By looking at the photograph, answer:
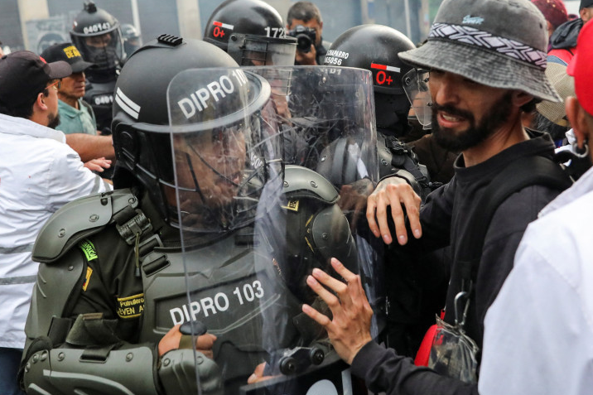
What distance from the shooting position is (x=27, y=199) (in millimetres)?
2738

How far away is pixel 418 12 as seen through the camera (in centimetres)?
3010

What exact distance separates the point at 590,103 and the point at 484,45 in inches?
16.2

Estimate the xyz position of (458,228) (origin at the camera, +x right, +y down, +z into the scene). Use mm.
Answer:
(388, 75, 1613)

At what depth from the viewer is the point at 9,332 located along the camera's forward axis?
285 centimetres

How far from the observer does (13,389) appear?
2.96m

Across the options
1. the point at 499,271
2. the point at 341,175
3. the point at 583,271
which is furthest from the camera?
the point at 341,175

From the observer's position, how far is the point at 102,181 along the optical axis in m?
3.06

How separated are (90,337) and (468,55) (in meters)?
1.21

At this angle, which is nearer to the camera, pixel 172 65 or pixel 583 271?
pixel 583 271

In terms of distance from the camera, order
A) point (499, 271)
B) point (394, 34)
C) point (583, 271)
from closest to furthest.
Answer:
point (583, 271)
point (499, 271)
point (394, 34)

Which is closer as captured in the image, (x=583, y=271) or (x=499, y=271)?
(x=583, y=271)

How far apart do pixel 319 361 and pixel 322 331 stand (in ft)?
0.26

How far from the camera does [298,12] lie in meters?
5.36

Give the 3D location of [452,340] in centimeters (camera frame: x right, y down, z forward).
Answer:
(35, 32, 152)

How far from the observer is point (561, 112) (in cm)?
273

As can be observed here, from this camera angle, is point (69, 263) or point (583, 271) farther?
point (69, 263)

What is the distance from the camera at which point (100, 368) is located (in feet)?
5.48

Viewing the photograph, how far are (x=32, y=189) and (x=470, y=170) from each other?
1829 mm

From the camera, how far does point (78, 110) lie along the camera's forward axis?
490cm

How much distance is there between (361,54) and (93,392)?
198 cm

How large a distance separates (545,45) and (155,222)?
1.15 meters

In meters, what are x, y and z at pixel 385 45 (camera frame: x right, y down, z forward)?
(0.42, -0.71, 3.10)
